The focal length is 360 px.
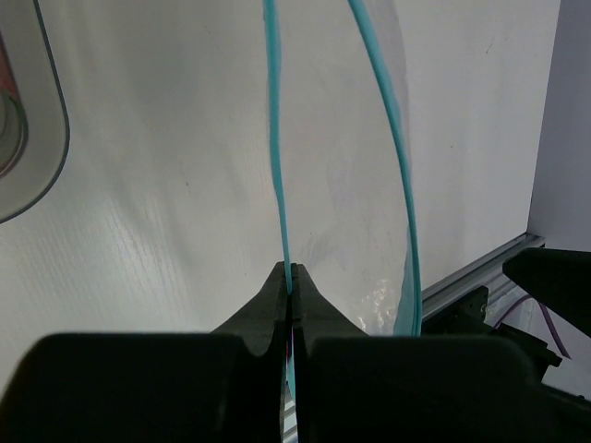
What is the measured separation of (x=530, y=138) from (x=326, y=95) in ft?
1.35

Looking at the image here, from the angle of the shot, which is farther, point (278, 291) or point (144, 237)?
point (144, 237)

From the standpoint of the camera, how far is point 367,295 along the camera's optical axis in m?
0.42

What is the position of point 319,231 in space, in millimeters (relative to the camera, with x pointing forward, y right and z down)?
(352, 22, 6)

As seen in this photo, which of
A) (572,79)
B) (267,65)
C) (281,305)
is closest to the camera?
(281,305)

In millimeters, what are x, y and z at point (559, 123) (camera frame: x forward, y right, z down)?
(610, 449, -174)

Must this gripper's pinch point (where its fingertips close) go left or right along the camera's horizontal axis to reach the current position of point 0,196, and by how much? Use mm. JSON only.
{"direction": "left", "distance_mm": 112}

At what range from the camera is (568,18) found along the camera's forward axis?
1.810 feet

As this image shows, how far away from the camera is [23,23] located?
12.8 centimetres

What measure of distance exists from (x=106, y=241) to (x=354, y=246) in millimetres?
238

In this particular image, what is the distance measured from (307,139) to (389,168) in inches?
4.53

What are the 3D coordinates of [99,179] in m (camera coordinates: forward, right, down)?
(0.232, -0.128, -0.029)

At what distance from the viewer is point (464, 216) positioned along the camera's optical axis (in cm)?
50.0

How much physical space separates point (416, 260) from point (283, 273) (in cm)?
36.5

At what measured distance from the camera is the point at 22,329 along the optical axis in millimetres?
228

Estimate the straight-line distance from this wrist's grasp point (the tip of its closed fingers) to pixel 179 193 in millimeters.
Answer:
149

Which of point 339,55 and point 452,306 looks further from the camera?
point 452,306

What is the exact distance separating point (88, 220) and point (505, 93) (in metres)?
0.51

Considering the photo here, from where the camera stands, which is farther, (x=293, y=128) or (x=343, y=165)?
(x=343, y=165)

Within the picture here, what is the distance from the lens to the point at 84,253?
0.24m

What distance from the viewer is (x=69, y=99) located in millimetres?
212

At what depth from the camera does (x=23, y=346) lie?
0.23 metres

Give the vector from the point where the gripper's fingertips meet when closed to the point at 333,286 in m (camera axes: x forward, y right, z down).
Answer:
(0.234, 0.041, 0.046)

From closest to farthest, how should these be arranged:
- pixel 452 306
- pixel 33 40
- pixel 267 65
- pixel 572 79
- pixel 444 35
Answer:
pixel 33 40 → pixel 267 65 → pixel 444 35 → pixel 452 306 → pixel 572 79

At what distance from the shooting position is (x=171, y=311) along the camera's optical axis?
11.18 inches

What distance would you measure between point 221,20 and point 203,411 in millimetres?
274

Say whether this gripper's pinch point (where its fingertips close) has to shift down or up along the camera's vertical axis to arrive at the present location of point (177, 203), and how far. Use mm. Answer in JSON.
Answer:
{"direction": "up", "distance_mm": 35}
